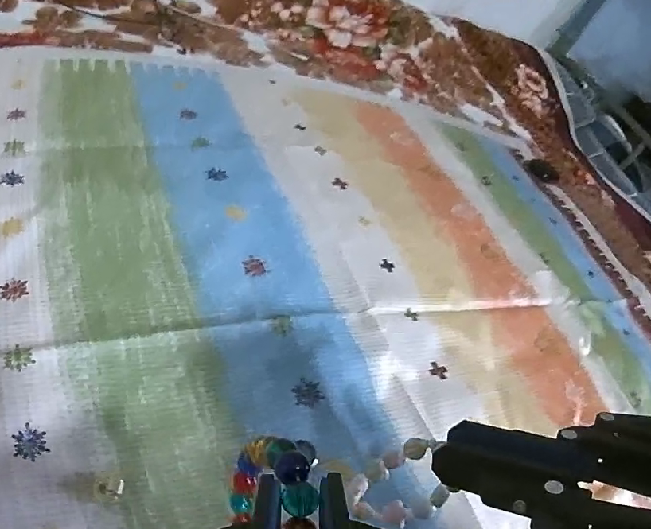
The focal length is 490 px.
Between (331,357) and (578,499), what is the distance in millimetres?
252

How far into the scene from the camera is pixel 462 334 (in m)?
0.468

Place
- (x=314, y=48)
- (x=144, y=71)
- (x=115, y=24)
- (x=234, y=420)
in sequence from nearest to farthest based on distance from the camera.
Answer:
(x=234, y=420), (x=144, y=71), (x=115, y=24), (x=314, y=48)

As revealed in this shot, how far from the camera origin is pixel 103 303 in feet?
1.033

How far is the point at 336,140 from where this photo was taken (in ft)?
2.016

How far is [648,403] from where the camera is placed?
55.3 cm

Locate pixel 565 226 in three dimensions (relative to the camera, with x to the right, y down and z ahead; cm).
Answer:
(43.5, -8.8, 82.2)

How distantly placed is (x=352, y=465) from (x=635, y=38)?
5.717ft

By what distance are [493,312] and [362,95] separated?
433 mm

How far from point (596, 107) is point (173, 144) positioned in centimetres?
128.1

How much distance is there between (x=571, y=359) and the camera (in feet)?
1.751

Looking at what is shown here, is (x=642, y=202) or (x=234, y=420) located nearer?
(x=234, y=420)

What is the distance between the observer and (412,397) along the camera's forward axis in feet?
1.247

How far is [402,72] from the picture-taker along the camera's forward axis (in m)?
0.937

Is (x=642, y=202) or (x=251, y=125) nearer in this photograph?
(x=251, y=125)

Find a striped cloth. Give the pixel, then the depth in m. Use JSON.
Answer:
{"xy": [99, 262], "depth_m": 0.337}

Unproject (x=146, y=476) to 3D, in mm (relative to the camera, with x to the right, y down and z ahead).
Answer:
(-105, 120, 250)

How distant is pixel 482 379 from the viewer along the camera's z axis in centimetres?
43.6
